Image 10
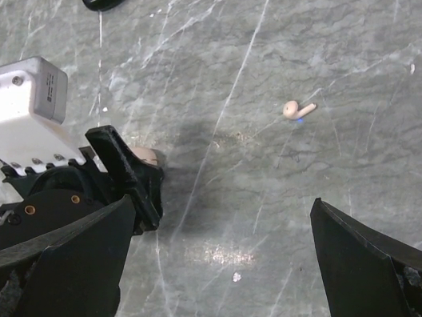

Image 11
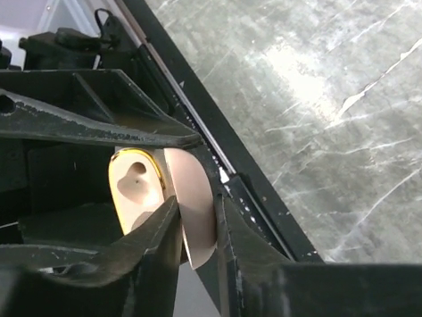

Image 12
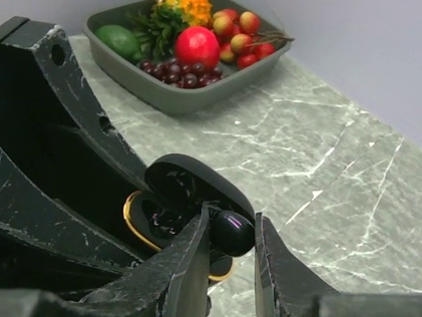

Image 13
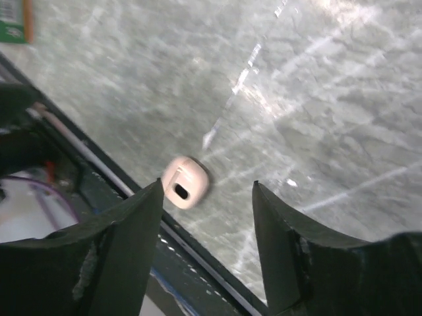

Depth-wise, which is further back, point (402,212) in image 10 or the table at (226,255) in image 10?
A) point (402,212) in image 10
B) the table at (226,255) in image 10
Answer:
B)
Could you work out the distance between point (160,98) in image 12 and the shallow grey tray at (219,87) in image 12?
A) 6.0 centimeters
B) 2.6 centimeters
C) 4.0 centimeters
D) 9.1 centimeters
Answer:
D)
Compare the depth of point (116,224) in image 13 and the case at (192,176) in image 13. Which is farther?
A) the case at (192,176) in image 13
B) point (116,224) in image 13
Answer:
A)
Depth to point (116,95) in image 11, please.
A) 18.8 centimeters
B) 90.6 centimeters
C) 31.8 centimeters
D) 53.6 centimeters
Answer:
A)
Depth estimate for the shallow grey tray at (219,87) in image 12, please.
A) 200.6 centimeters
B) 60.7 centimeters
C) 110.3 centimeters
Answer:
B)
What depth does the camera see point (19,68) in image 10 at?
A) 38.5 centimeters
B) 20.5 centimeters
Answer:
B)
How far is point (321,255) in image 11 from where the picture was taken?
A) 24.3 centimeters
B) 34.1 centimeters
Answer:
B)
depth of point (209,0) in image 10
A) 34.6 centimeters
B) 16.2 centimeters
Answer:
A)
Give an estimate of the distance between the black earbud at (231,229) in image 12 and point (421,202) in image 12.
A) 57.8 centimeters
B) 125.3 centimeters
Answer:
A)
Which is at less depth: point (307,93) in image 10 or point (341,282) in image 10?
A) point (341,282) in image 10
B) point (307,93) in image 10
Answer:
A)
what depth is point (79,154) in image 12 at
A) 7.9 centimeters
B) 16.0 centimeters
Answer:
B)
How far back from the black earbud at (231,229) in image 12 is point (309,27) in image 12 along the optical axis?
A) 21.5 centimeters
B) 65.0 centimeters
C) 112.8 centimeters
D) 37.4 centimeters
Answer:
B)
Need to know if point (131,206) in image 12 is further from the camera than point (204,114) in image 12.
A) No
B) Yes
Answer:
A)
